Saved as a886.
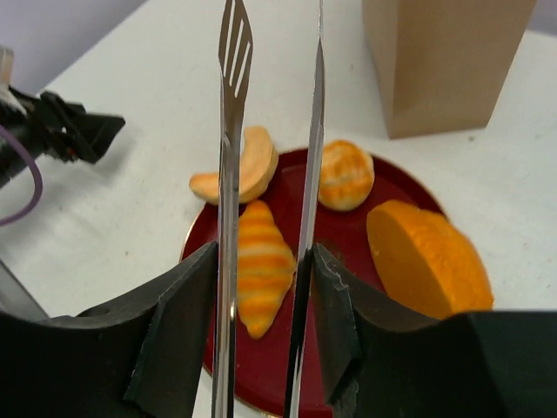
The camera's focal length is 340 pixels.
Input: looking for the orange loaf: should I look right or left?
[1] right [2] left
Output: [1]
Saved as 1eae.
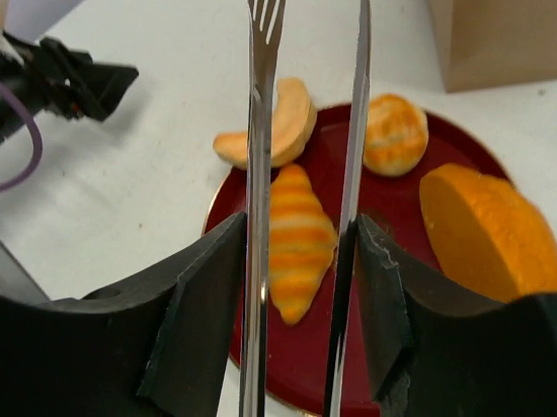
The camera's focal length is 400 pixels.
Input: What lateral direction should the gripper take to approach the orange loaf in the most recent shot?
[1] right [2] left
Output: [1]
